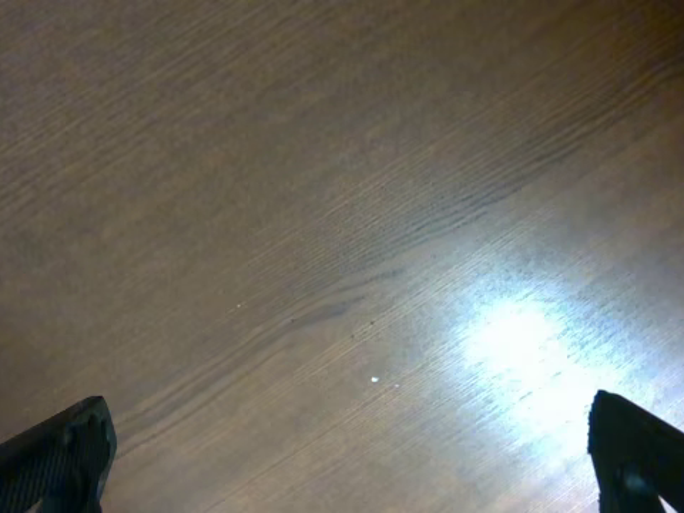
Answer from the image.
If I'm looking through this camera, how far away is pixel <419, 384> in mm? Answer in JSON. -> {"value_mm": 360}
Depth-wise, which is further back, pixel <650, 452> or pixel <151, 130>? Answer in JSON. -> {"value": "pixel <151, 130>"}
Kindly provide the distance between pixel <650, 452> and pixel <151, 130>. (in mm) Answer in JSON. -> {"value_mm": 298}
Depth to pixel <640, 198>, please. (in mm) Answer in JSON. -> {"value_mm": 371}
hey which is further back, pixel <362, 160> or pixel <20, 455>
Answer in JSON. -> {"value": "pixel <362, 160>"}
